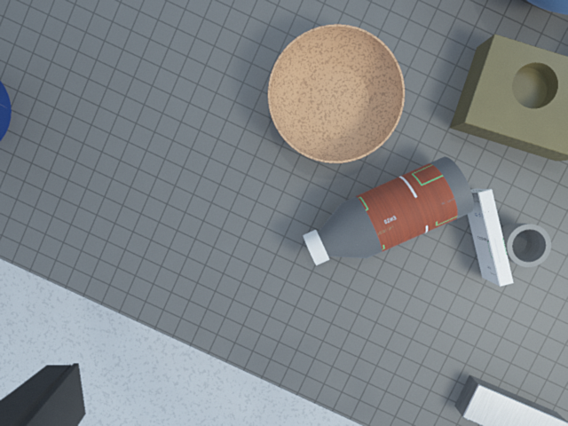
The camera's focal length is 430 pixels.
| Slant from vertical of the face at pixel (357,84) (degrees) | 90 |
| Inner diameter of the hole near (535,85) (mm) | 40 |
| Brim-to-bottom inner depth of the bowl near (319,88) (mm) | 34 |
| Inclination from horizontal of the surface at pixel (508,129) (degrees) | 0 |
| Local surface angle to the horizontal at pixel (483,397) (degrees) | 0 |
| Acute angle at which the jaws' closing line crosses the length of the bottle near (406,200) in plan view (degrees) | 23 |
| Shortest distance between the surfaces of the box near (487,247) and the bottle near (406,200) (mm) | 9 |
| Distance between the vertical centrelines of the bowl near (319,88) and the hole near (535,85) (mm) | 172 |
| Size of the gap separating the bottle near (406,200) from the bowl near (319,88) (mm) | 31 |
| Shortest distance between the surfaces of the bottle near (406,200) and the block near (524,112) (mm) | 32 |
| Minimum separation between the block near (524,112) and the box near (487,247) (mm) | 48 |
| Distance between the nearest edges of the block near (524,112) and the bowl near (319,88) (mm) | 56 |
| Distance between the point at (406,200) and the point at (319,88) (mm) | 134 |
